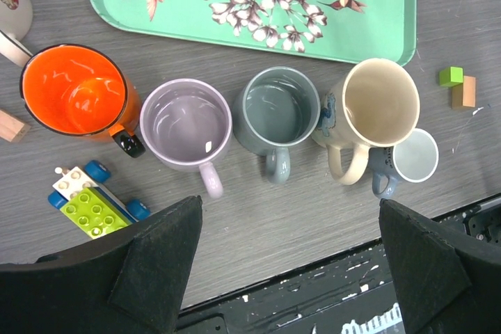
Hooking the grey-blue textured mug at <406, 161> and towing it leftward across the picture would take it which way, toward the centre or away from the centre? Toward the centre.
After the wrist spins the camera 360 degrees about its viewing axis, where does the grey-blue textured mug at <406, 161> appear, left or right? Right.
